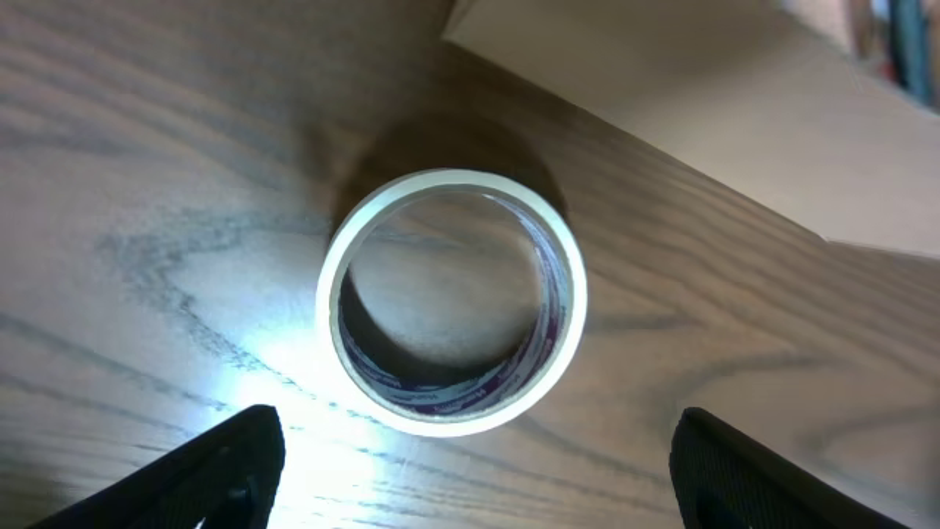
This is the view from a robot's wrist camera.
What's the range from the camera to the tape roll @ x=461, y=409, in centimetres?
Approximately 17cm
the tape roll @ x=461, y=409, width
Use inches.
Approximately 3in
